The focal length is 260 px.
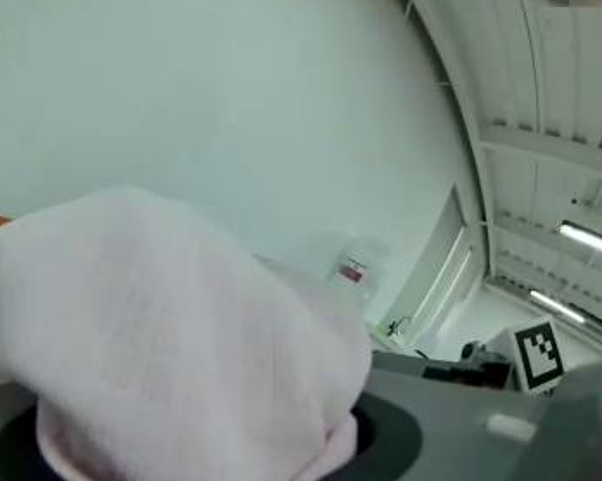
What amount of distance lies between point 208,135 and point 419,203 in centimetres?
192.8

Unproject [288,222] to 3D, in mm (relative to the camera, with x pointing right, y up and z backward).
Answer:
(-63, 91, -1333)

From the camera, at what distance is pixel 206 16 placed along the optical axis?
29.50 inches

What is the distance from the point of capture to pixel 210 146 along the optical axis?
3.073 feet

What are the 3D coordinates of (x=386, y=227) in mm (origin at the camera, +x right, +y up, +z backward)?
(634, 92, -2009)

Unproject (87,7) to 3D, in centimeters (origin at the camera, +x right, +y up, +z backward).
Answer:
(-61.3, 77.5, -46.6)

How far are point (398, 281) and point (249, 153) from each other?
78.03 inches

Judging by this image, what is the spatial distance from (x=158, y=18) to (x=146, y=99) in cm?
31.0

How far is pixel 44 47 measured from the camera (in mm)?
422

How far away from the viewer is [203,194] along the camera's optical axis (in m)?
0.982

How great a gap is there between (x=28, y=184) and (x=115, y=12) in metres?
0.666

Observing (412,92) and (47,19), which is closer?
(47,19)

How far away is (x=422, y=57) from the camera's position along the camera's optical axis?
175.1cm

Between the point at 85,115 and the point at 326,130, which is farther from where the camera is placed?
the point at 326,130

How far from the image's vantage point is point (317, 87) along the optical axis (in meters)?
1.192

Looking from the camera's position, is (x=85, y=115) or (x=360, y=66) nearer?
(x=85, y=115)

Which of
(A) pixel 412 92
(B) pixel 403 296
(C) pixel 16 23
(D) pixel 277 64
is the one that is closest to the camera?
(C) pixel 16 23

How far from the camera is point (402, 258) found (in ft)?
7.863

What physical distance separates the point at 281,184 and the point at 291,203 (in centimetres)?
12.2

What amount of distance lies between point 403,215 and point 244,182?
148.8cm

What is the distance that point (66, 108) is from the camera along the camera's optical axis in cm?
54.3

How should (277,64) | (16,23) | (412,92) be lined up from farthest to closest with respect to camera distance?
(412,92), (277,64), (16,23)

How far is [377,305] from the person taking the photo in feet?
7.842
